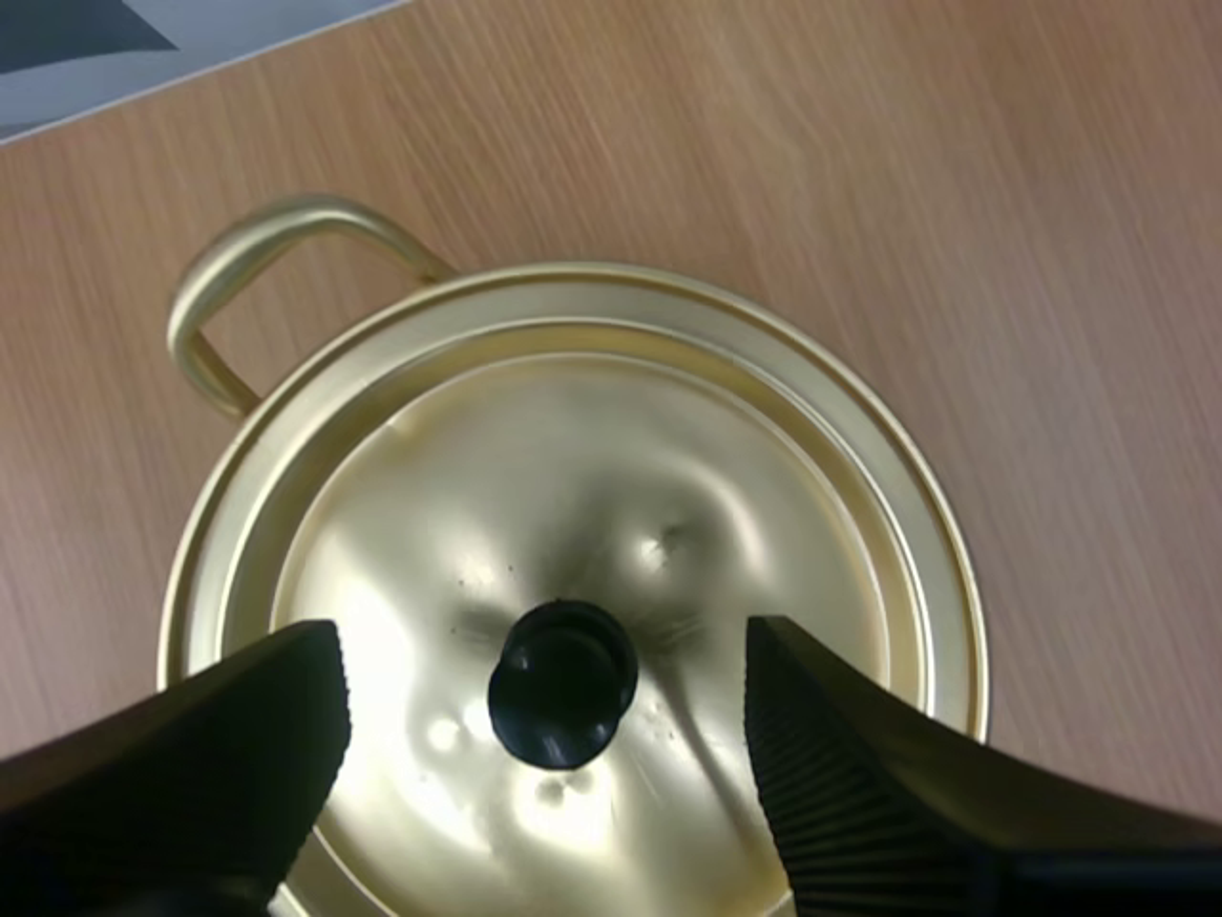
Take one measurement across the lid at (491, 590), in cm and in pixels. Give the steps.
Actual size ≈ 17.3 cm
Opposite edges: (170, 590), (974, 590)
Size in pixels = 974 - 170 = 804 px
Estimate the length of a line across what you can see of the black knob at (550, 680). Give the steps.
Actual size ≈ 2.5 cm
Opposite edges: (500, 660), (624, 709)
Size in pixels = sqrt((624 - 500)^2 + (709 - 660)^2) = 133 px
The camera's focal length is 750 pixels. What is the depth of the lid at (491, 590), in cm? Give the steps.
Distance = focal length * actual size / size in pixels = 750 * 17.3 / 804 = 16.1 cm
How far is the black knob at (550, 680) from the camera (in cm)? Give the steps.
Distance = focal length * actual size / size in pixels = 750 * 2.5 / 133 = 14.1 cm
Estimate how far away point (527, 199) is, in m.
0.230
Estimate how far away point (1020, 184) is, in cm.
22.5
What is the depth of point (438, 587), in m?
0.168
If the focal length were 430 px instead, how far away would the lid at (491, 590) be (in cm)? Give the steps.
Distance = focal length * actual size / size in pixels = 430 * 17.3 / 804 = 9.3 cm
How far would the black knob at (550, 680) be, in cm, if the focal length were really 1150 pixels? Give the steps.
Distance = focal length * actual size / size in pixels = 1150 * 2.5 / 133 = 21.6 cm
